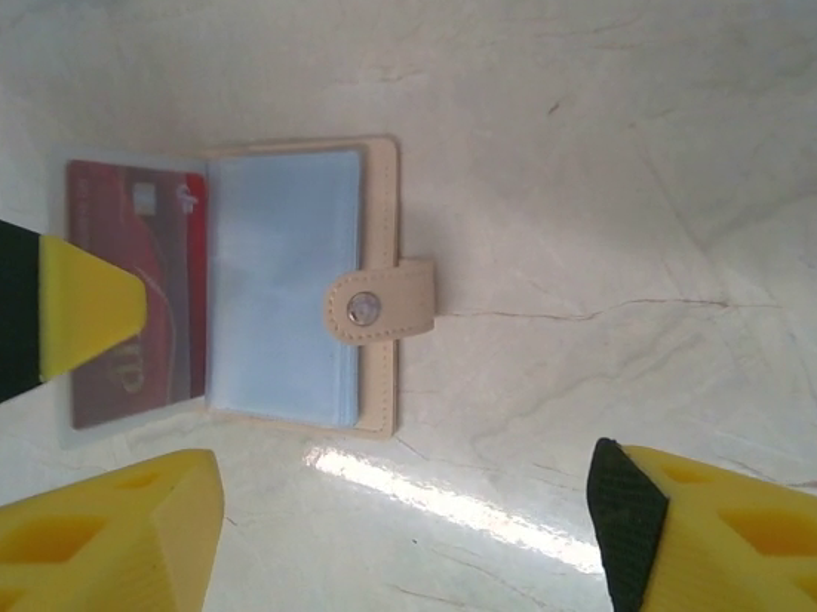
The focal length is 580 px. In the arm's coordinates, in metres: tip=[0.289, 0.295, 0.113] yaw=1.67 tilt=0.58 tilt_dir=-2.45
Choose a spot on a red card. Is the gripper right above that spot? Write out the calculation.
Red card: at (137, 218)
Where the gripper would land: (517, 370)
Gap right in the image ≈ -0.121 m
Gap up in the image ≈ 0.051 m
Image right, in the arm's axes = (cos(yaw), sin(yaw)) = (cos(1.67), sin(1.67)) = (-0.099, 0.995)
Image up, in the arm's axes = (-sin(yaw), cos(yaw)) = (-0.995, -0.099)
Move = gap right × image right + gap up × image up = -0.121 × (-0.099, 0.995) + 0.051 × (-0.995, -0.099) = (-0.039, -0.125) m
Goal = tip + move = (0.289, 0.295) + (-0.039, -0.125) = (0.250, 0.170) m
Distance to move = √((-0.039)² + (-0.125)²) = 0.131 m
Lined up (within 0.02 m)? 0.131 ≥ 0.02, so no
